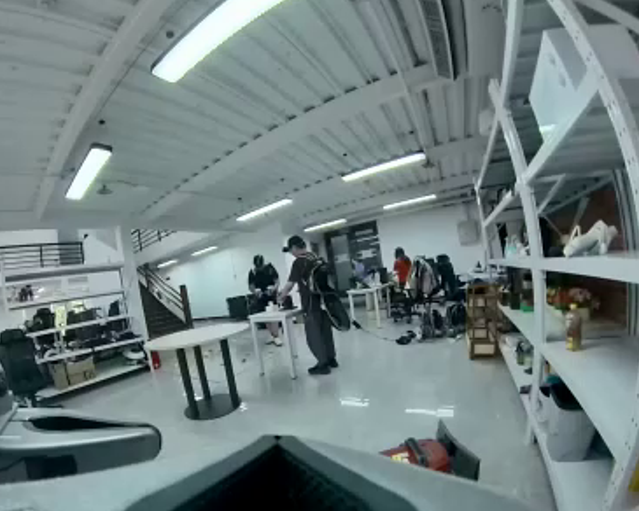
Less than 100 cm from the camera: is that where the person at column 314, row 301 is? no
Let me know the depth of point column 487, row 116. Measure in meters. 1.987 m
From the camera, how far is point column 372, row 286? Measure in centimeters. 520.3 cm
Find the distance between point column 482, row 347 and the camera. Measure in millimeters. 2570 mm
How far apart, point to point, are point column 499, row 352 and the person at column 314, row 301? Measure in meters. 2.127 m
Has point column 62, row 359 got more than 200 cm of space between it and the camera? yes
